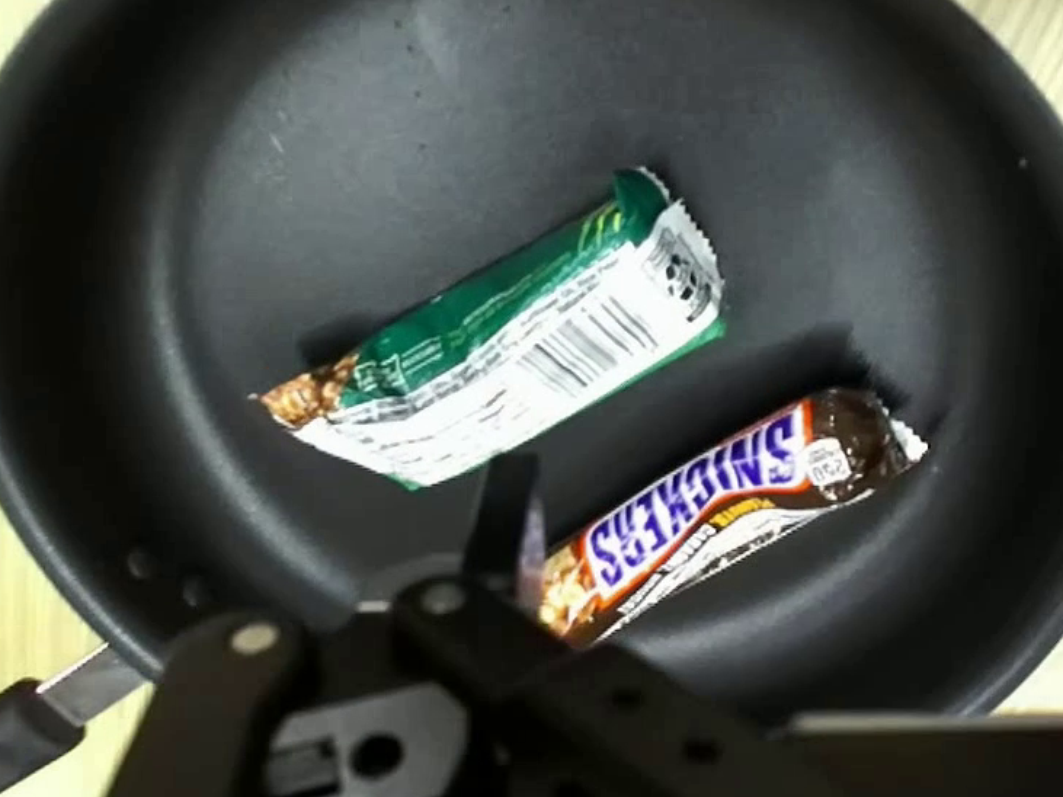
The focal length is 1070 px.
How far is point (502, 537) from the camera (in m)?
0.13
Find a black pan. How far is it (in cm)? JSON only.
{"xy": [560, 47], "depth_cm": 25.9}
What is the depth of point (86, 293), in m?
0.28
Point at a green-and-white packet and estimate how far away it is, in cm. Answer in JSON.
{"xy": [514, 348], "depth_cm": 26.7}
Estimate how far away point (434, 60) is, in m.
0.26
